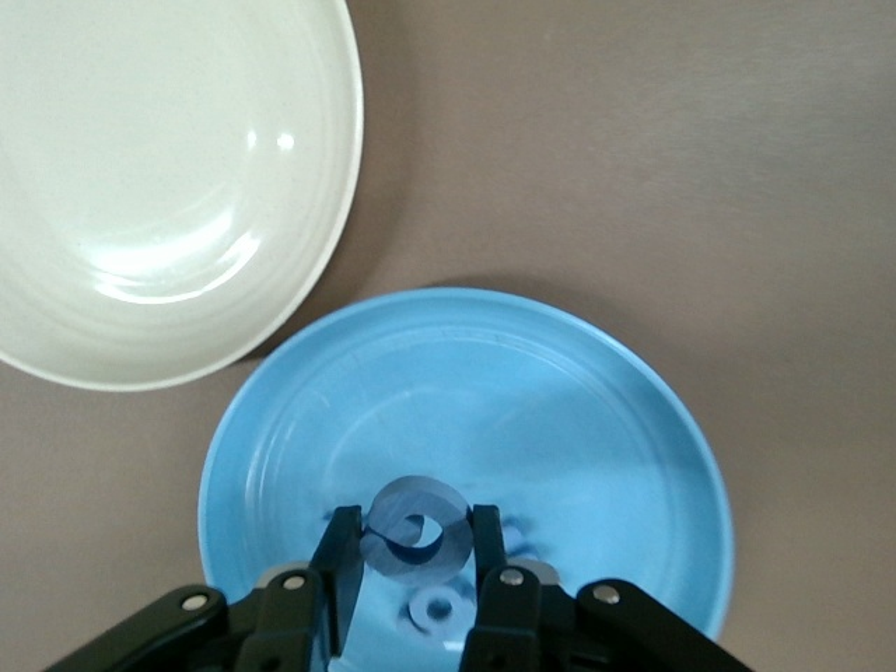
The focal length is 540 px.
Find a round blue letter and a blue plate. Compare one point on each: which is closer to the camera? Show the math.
Round blue letter: at (416, 529), depth ≈ 15.1 cm
Blue plate: at (588, 422), depth ≈ 20.9 cm
Compare the depths: 15.1 < 20.9
Closer: round blue letter
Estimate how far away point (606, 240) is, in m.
0.202
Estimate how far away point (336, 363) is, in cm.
21.2
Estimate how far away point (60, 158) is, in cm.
21.6
